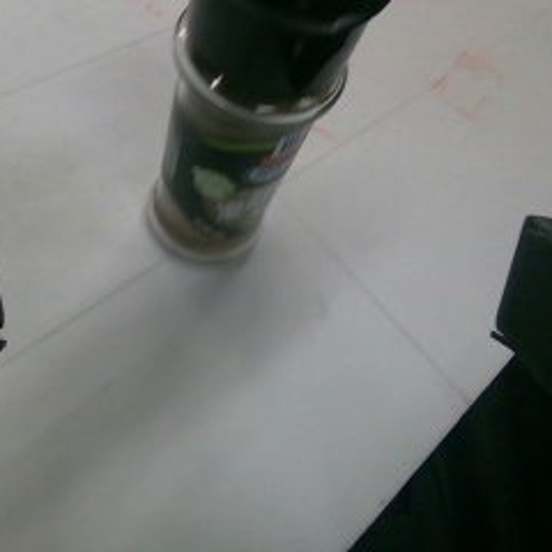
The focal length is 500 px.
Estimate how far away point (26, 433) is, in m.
0.143
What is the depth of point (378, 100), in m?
0.233
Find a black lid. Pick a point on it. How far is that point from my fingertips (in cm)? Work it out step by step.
Where the fingertips would meet: at (240, 254), depth ≈ 10.8 cm
Black lid: at (277, 44), depth ≈ 9.9 cm
Forward = object depth − fingertip depth = 9.9 − 10.8 = -0.9 cm
Right of the fingertips ≈ 0.7 cm
Down from the fingertips ≈ -4.1 cm
Total distance = √(forward² + right² + down²) = √((-0.9)² + 0.7² + (-4.1)²) = 4.3 cm
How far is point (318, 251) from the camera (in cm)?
19.1
